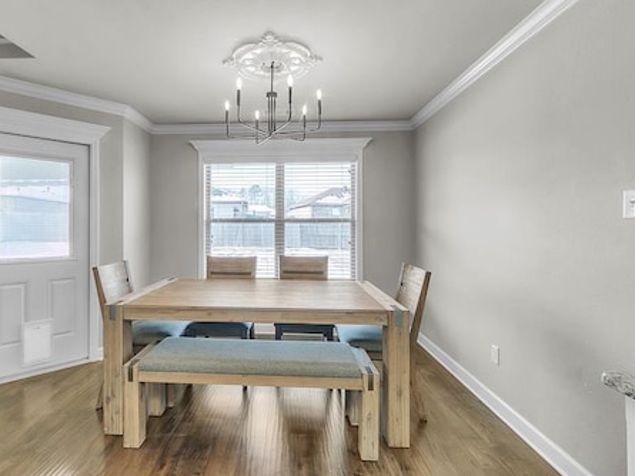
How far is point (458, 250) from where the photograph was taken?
10.8ft

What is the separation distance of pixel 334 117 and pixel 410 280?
87.0 inches

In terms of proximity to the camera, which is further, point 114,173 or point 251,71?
point 114,173

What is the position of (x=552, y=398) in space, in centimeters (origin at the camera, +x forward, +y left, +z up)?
(216, -116, -80)

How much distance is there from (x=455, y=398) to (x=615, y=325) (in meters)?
1.40

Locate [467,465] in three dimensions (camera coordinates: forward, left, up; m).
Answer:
(2.11, -0.73, -1.13)

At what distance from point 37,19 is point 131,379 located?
206 centimetres

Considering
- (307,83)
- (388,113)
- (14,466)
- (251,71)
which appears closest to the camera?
(14,466)

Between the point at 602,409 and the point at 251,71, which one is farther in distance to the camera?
the point at 251,71

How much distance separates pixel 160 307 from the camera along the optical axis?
6.84 feet

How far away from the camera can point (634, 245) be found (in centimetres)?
166

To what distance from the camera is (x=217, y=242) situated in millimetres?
4436

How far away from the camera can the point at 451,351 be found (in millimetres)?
3444

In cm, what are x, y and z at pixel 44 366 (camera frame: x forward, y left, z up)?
(305, 227, -107)

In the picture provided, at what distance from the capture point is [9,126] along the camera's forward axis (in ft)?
9.02

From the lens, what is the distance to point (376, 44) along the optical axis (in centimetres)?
247

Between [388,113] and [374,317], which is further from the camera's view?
[388,113]

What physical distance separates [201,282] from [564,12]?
8.73 feet

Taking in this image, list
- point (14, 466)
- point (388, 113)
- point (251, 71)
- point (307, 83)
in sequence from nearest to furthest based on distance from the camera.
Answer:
point (14, 466), point (251, 71), point (307, 83), point (388, 113)

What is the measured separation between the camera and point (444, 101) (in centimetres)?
349

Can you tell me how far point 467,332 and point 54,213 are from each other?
137 inches

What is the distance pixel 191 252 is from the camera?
435 cm

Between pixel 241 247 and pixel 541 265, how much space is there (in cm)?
304
